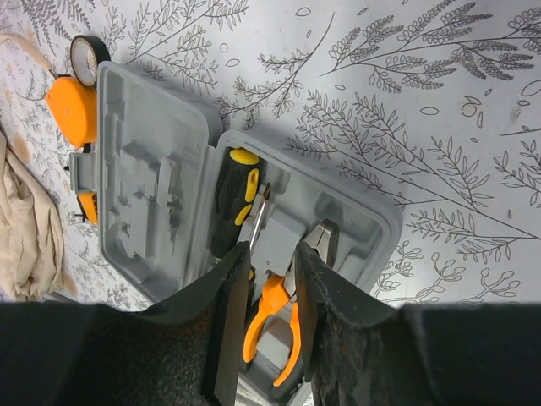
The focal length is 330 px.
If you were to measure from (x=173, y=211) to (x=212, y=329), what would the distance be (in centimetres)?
21.5

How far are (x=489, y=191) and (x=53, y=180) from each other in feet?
1.493

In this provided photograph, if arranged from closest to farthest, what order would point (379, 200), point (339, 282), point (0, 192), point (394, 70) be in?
point (339, 282), point (394, 70), point (379, 200), point (0, 192)

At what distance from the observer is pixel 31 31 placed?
330 mm

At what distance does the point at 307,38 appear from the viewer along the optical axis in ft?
0.584

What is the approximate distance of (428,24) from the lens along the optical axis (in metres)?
0.146

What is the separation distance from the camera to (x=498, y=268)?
16.1 centimetres

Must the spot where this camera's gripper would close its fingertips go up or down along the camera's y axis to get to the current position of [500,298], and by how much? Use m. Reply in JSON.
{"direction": "down", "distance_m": 0.027}

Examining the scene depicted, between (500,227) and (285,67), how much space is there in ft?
0.459

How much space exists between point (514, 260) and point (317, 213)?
10.0 centimetres

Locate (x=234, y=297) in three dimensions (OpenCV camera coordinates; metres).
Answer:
(-0.011, 0.025, 0.093)

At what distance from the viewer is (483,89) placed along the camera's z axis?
0.142m

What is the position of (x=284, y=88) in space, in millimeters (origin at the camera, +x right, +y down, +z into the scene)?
(6, -70, 195)

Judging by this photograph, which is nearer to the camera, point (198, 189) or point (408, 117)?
point (408, 117)

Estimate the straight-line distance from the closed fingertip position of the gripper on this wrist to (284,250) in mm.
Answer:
60

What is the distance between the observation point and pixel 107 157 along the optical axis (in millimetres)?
291

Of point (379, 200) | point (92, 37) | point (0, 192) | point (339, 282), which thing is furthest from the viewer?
point (0, 192)

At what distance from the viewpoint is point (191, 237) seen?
0.259m

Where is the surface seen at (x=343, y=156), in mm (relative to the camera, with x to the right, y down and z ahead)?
(40, -28, 188)

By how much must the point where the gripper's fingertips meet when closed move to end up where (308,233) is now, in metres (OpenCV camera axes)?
(0.021, -0.003, 0.050)

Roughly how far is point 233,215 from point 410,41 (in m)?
0.137

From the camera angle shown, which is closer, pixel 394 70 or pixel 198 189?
pixel 394 70

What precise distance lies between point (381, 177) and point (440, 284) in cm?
6.7

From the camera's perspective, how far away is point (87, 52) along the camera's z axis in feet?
0.899

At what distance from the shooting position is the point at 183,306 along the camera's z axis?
0.076 metres

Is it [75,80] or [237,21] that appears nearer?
[237,21]

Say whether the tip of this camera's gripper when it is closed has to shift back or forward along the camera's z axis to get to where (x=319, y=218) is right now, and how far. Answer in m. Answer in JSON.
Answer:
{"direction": "forward", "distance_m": 0.047}
